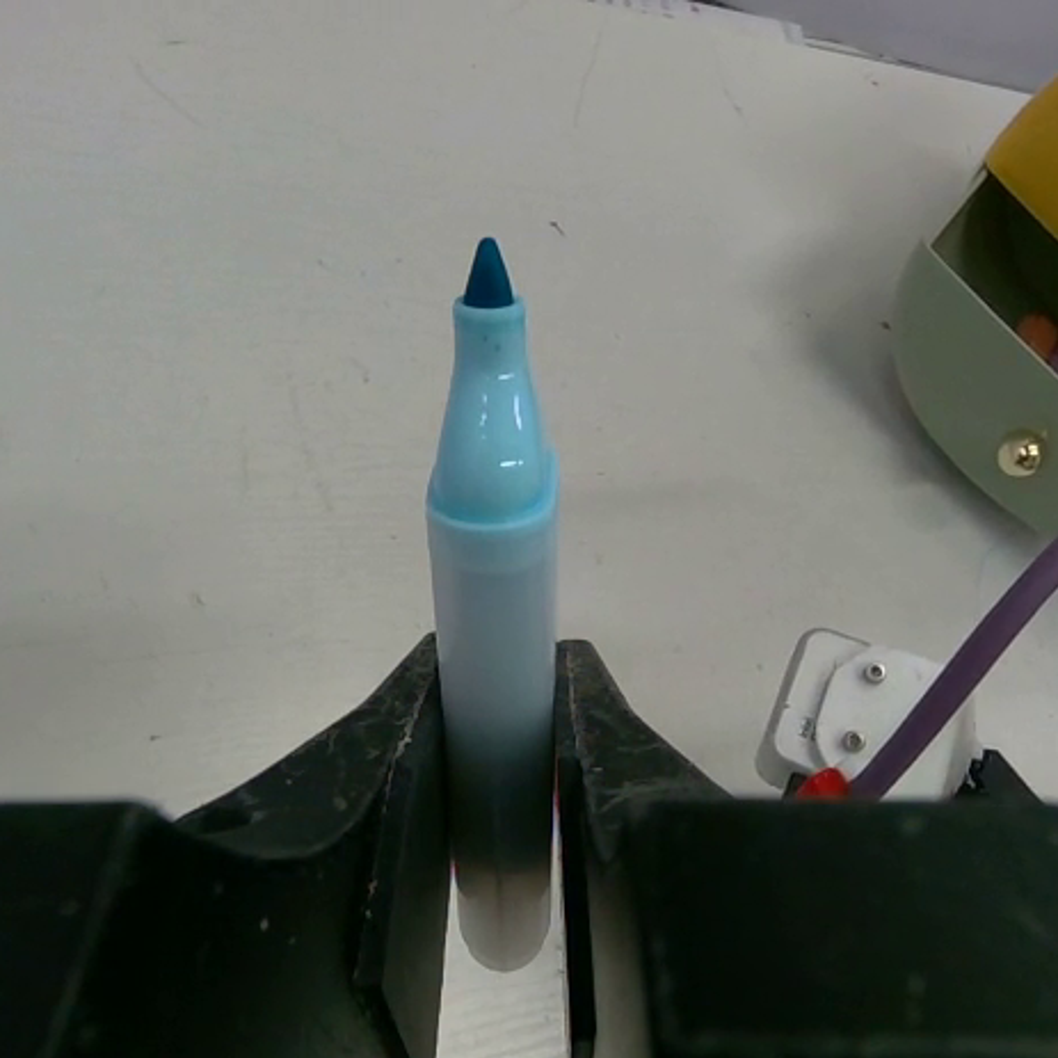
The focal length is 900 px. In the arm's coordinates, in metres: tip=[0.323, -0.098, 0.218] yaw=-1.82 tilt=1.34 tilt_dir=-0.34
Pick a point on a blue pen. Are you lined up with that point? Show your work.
Blue pen: at (492, 490)
Going straight down, the gripper lands at: (323, 824)
Offset right in the image ≈ -0.021 m (measured in the arm's xy plane; from this camera angle, the point appears right of the landing spot)
Offset up in the image ≈ 0.000 m
Image right, in the arm's axes = (cos(yaw), sin(yaw)) = (cos(-1.82), sin(-1.82)) = (-0.247, -0.969)
Image up, in the arm's axes = (-sin(yaw), cos(yaw)) = (0.969, -0.247)
Move = offset right * image right + offset up * image up = -0.021 * (-0.247, -0.969) + 0.000 * (0.969, -0.247) = (0.005, 0.020) m
New position = tip + move = (0.323, -0.098) + (0.005, 0.020) = (0.328, -0.078) m
Length of the move = sqrt(0.005^2 + 0.020^2) = 0.021 m
Lined up (within 0.02 m)? 0.021 >= 0.02, so no
